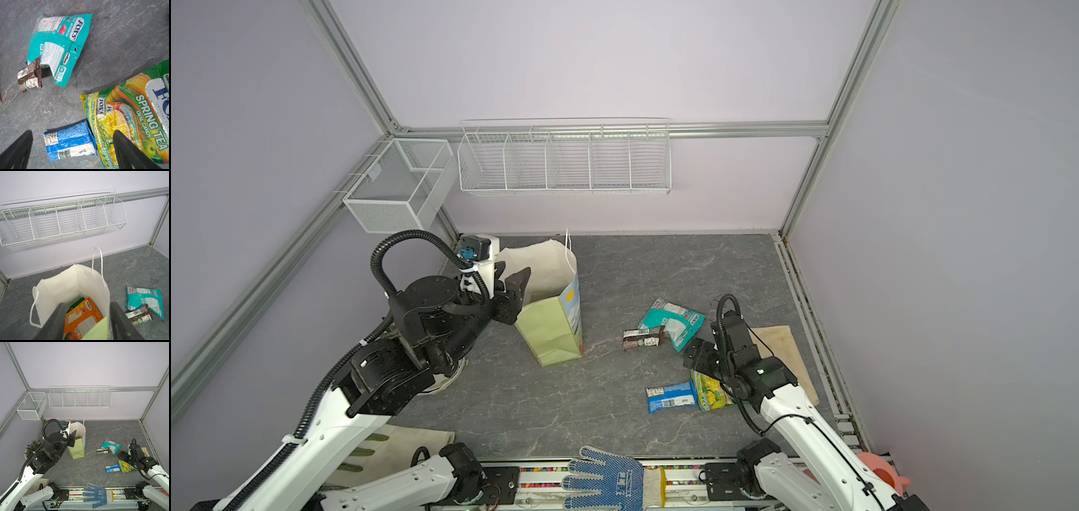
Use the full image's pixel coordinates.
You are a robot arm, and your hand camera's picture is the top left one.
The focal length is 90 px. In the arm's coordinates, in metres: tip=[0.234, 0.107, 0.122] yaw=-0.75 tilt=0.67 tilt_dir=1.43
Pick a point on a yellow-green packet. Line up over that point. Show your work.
Yellow-green packet: pixel (147, 111)
Where the gripper would land: (90, 114)
Gap right in the image ≈ 0.083 m
Gap up in the image ≈ 0.013 m
Image right, in the arm's axes = (cos(yaw), sin(yaw)) = (cos(-0.75), sin(-0.75)) = (0.732, -0.682)
Image up, in the arm's axes = (-sin(yaw), cos(yaw)) = (0.682, 0.732)
Move = gap right · image right + gap up · image up = 0.083 · (0.732, -0.682) + 0.013 · (0.682, 0.732) = (0.070, -0.047) m
New position = tip + move = (0.234, 0.107) + (0.070, -0.047) = (0.304, 0.060) m
Distance to move = √(0.070² + (-0.047)²) = 0.084 m
Lined up before moving (within 0.02 m)? 0.084 ≥ 0.02, so no
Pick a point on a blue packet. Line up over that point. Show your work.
Blue packet: pixel (69, 144)
Where the gripper would land: (90, 114)
Gap right in the image ≈ -0.049 m
Gap up in the image ≈ -0.065 m
Image right, in the arm's axes = (cos(yaw), sin(yaw)) = (cos(-0.75), sin(-0.75)) = (0.732, -0.682)
Image up, in the arm's axes = (-sin(yaw), cos(yaw)) = (0.682, 0.732)
Move = gap right · image right + gap up · image up = -0.049 · (0.732, -0.682) + (-0.065) · (0.682, 0.732) = (-0.080, -0.014) m
New position = tip + move = (0.234, 0.107) + (-0.080, -0.014) = (0.154, 0.093) m
Distance to move = √((-0.080)² + (-0.014)²) = 0.081 m
Lined up before moving (within 0.02 m)? 0.081 ≥ 0.02, so no
